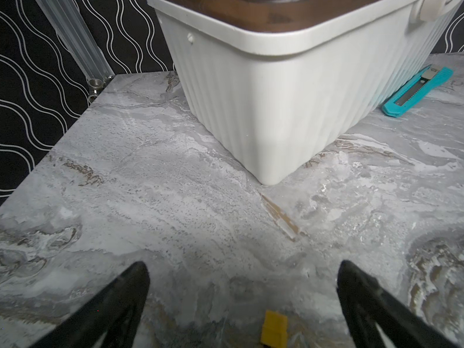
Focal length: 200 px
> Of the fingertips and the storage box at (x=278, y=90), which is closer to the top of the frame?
The storage box at (x=278, y=90).
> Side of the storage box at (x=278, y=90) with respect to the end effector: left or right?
Right.
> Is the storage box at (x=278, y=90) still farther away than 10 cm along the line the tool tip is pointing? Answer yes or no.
No.
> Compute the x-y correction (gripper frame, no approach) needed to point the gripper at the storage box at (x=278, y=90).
Right by 2.0 cm, up by 7.2 cm.
